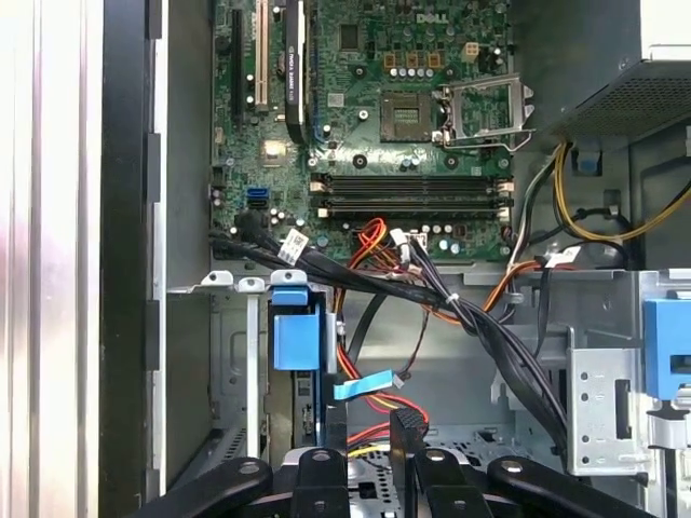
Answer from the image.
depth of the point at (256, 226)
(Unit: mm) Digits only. 291
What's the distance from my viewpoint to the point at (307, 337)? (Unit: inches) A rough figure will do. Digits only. 8
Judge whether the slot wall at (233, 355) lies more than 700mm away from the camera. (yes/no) no
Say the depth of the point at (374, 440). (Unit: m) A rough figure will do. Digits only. 0.23
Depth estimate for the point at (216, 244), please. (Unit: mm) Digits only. 305
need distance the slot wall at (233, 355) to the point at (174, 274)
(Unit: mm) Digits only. 142
